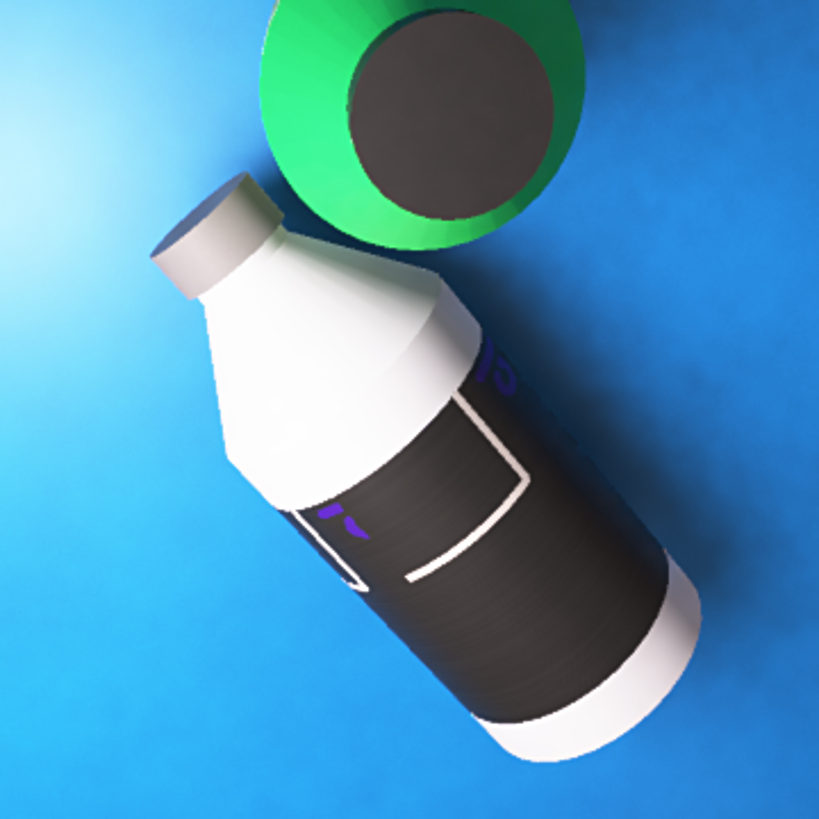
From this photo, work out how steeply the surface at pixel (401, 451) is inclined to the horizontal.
roughly 9 deg
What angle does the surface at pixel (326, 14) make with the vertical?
roughly 32 deg
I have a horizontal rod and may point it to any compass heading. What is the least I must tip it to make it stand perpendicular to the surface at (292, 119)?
roughly 32 deg
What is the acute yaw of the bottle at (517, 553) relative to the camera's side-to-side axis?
roughly 52 deg
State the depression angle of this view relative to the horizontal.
roughly 68 deg
